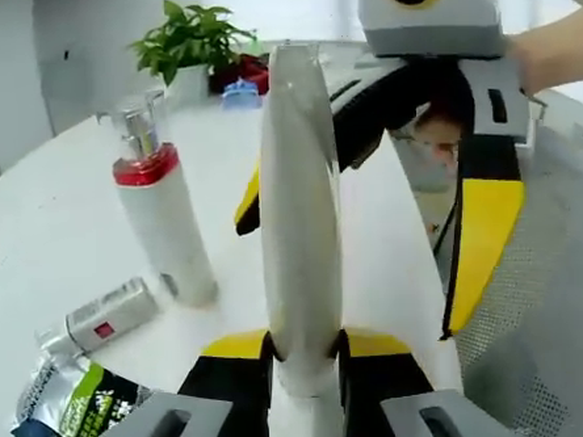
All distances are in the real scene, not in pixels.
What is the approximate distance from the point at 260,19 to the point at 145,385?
2.244 m

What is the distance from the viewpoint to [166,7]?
671 mm

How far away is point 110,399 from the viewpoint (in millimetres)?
138

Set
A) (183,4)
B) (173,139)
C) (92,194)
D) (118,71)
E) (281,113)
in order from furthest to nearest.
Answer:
(118,71) > (183,4) > (173,139) > (92,194) > (281,113)

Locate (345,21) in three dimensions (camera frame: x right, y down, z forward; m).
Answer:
(0.404, -1.470, 1.670)

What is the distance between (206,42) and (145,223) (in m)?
0.763

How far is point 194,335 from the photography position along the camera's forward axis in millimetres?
196

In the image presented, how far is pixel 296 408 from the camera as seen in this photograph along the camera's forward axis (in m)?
0.150

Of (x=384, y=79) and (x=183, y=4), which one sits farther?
(x=183, y=4)

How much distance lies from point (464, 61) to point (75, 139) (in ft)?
3.157

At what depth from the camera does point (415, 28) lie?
0.106 metres

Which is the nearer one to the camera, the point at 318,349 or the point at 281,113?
the point at 281,113

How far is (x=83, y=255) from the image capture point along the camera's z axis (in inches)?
10.40

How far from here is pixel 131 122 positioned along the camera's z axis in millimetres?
130

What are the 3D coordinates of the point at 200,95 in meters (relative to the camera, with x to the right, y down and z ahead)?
(-0.306, -0.409, 0.825)

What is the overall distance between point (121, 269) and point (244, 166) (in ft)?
0.802

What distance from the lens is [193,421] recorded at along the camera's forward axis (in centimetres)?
5.0

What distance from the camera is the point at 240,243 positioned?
282 millimetres

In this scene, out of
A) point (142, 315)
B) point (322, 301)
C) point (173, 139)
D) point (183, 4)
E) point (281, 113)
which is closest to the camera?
point (281, 113)

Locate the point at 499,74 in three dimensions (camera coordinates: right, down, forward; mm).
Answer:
(102, -70, 94)

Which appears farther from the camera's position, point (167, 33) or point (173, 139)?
point (167, 33)

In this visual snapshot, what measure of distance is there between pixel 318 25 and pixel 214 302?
2.136m
